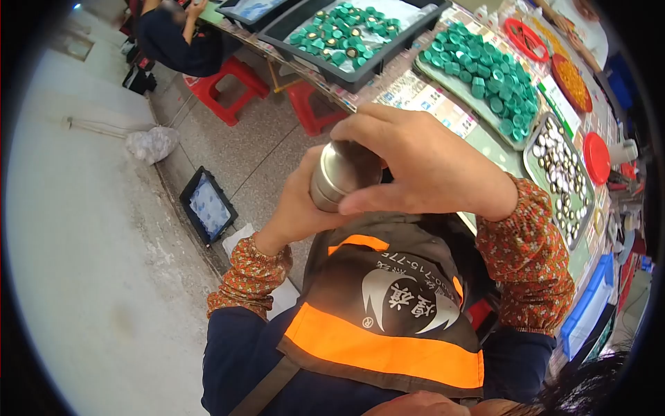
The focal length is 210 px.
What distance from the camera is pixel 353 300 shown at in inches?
10.11

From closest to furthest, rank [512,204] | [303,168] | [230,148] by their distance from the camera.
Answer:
1. [512,204]
2. [303,168]
3. [230,148]

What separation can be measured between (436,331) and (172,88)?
106.79 inches

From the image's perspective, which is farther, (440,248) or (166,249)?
(166,249)

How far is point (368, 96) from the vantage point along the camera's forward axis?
0.426m

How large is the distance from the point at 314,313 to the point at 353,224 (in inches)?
10.08

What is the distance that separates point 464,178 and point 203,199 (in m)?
1.565

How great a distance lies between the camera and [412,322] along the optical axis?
0.241 m

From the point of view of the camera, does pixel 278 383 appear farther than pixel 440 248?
No

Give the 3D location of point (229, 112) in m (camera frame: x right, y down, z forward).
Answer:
(-0.683, -0.627, 1.171)

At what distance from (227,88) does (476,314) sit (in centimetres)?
217.8

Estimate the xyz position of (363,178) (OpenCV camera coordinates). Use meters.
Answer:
(0.028, -0.030, 0.208)

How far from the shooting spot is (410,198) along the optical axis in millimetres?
157

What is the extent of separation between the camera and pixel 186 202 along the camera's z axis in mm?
1322

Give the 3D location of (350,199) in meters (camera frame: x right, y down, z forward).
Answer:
(0.014, -0.008, 0.189)

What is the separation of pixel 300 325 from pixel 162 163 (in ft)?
6.682

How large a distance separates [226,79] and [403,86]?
1627mm

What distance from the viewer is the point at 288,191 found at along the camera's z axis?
260mm

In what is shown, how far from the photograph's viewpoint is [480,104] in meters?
0.371

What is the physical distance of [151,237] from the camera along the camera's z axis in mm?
879

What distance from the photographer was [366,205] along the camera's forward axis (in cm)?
18.1

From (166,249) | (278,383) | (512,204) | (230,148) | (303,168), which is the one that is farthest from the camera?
(230,148)

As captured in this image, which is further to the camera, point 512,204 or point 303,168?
point 303,168
